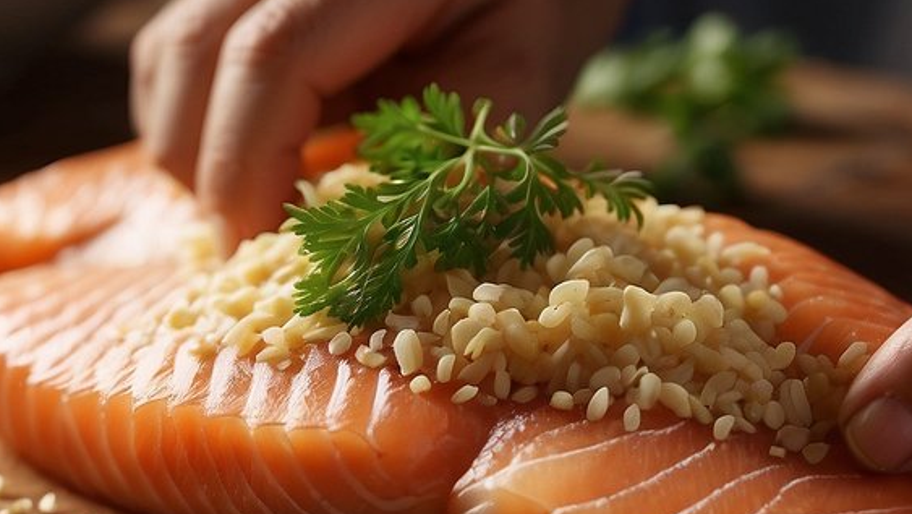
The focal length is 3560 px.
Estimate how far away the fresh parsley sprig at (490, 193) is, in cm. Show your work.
Opposite edges: (293, 304), (642, 177)
Actual size ≈ 6.3 cm
Size in the image = √((642 − 293)² + (304 − 177)²) = 371 px
Distance = focal length × actual size / size in the image = 3560 × 6.3 / 371 = 60.5 cm
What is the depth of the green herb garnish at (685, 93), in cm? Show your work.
Opposite edges: (574, 104), (791, 105)
Actual size ≈ 5.1 cm
Size in the image = √((791 − 574)² + (105 − 104)²) = 217 px
Distance = focal length × actual size / size in the image = 3560 × 5.1 / 217 = 83.7 cm
